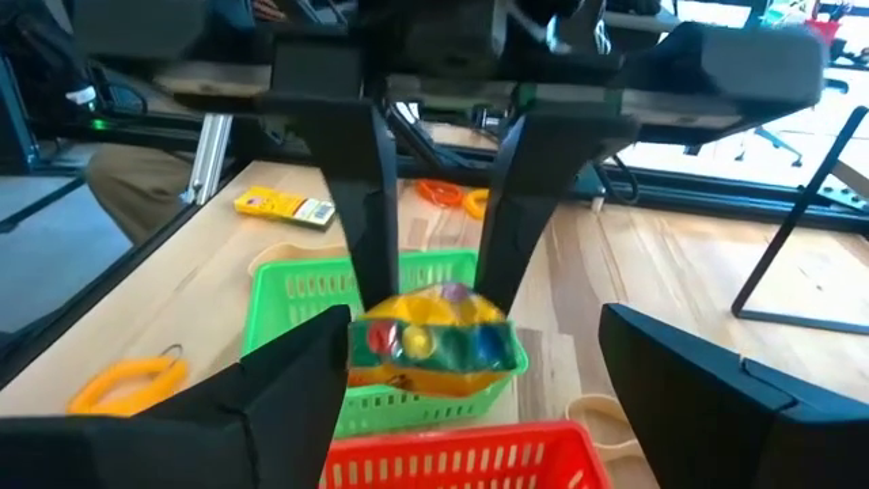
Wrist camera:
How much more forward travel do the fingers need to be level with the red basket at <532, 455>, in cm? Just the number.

7.1

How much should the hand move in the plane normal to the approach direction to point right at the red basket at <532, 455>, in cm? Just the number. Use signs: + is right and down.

3.3, 11.9

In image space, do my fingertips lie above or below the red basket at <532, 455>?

above

